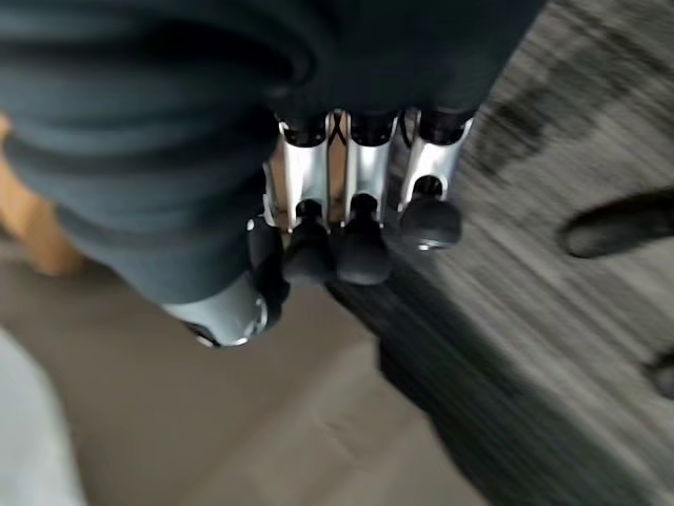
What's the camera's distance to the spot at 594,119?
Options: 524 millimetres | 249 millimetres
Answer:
524 millimetres
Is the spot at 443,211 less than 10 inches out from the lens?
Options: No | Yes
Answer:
Yes
